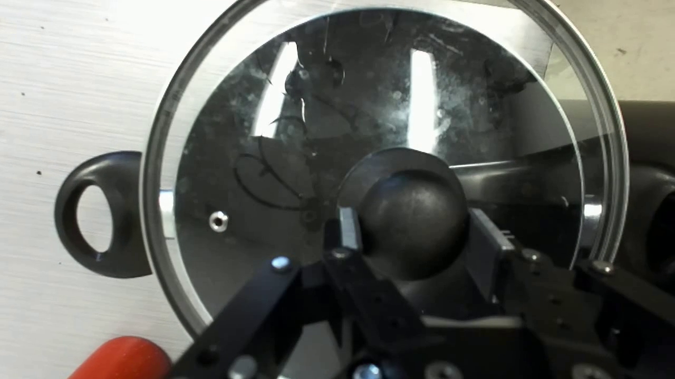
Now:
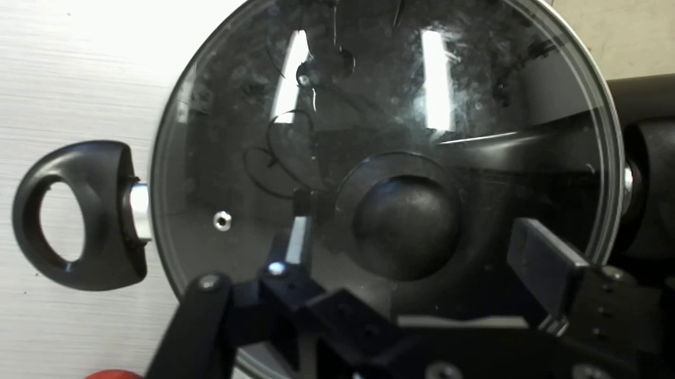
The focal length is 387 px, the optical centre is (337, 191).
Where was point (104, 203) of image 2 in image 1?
[129, 205]
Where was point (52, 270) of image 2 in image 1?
[85, 258]
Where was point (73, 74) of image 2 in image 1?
[108, 75]
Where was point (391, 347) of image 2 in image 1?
on the gripper
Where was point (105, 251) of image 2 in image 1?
[129, 246]
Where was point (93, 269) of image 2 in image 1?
[119, 259]
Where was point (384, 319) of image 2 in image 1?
on the gripper
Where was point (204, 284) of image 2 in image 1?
on the gripper
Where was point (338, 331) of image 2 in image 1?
on the gripper
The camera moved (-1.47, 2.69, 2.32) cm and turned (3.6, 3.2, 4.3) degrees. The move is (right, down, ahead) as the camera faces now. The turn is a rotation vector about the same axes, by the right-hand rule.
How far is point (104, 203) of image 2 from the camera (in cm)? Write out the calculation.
In image 1: (129, 205)
Lens distortion: small
Corrected for the turn = (129, 205) rotated by (-3.6, -3.2, -4.3) degrees = (102, 247)
Disparity in y = 247 - 203 = 44 px
Pixels from centre = 247 - 191 = 56 px
Depth = (focal length × move down - pixels from centre × move ahead) / disparity = (387 × 2.69 - 56 × 2.32) / 44 = (1041.03 - 129.92) / 44 = 911.11 / 44 = 20.7 cm
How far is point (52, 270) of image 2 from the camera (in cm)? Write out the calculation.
In image 1: (85, 258)
Lens distortion: small
Corrected for the turn = (85, 258) rotated by (-3.6, -3.2, -4.3) degrees = (56, 307)
Disparity in y = 307 - 270 = 37 px
Pixels from centre = 307 - 191 = 116 px
Depth = (focal length × move down - pixels from centre × move ahead) / disparity = (387 × 2.69 - 116 × 2.32) / 37 = (1041.03 - 269.12) / 37 = 771.91 / 37 = 20.9 cm
